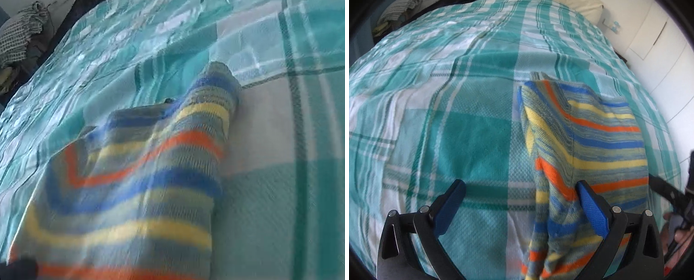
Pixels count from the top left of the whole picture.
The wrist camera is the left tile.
Query: What's the z-distance of the sweater near (x=137, y=224) from the camera, in cm? A rough figure will do.
Result: 14 cm
Query: Camera-to-surface at (x=185, y=33) range, in cm? A rough figure will do.
Result: 38 cm
Query: the depth at the surface at (x=262, y=74), in cm? A rough figure will do.
Result: 21 cm
